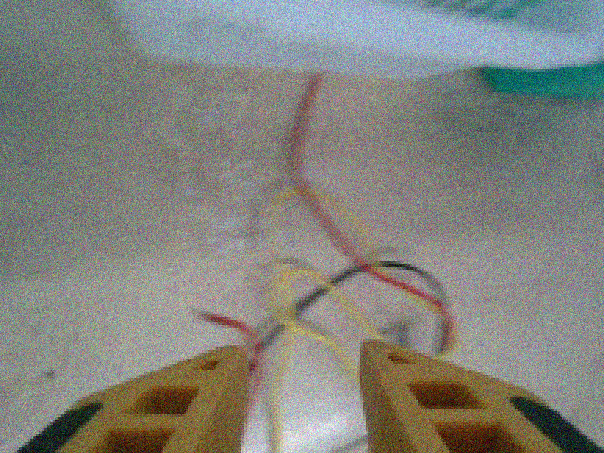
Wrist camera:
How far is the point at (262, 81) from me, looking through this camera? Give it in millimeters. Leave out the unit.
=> 214
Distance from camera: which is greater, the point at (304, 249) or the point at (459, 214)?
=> point at (459, 214)
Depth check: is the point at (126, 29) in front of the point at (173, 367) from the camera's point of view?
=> No
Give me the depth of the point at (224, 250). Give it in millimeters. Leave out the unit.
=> 194
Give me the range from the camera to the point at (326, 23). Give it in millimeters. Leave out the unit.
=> 110
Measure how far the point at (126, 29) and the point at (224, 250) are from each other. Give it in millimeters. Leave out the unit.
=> 122
